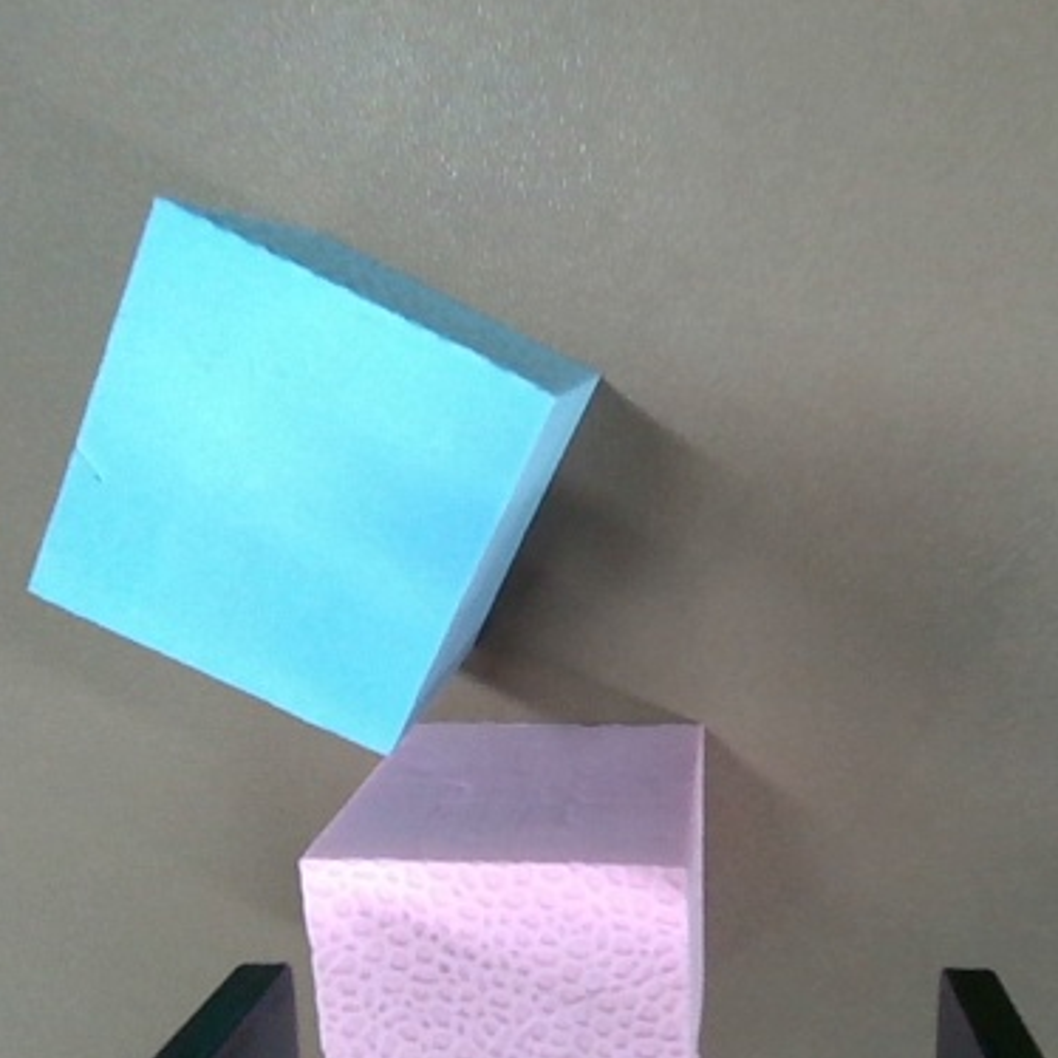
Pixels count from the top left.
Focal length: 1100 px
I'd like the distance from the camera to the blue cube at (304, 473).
Depth: 15.5 centimetres.
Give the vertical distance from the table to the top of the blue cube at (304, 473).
It reaches 6.0 centimetres.
